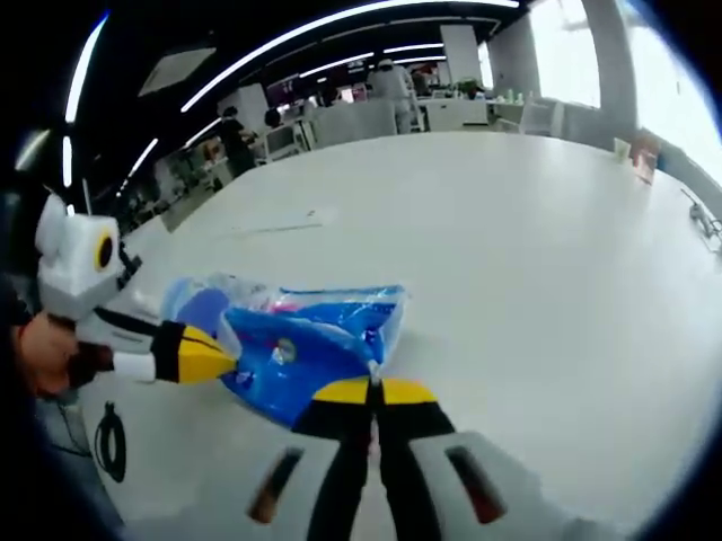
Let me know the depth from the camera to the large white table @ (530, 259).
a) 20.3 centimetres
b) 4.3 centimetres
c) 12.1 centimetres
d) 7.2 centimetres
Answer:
a
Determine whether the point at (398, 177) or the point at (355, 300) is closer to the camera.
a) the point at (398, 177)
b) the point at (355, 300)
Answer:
b
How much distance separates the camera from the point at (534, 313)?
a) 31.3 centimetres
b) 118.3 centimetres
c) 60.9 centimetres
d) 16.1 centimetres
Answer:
d
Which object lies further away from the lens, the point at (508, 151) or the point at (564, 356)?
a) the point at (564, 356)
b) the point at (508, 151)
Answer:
b
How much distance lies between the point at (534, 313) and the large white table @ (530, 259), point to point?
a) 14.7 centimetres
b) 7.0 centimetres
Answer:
b
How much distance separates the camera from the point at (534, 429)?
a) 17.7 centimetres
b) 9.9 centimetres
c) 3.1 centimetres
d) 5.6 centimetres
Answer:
b
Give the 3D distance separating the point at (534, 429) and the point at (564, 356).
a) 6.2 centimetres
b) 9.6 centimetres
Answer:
a
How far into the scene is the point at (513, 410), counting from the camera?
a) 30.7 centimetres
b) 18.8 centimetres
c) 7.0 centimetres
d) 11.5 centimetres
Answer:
d
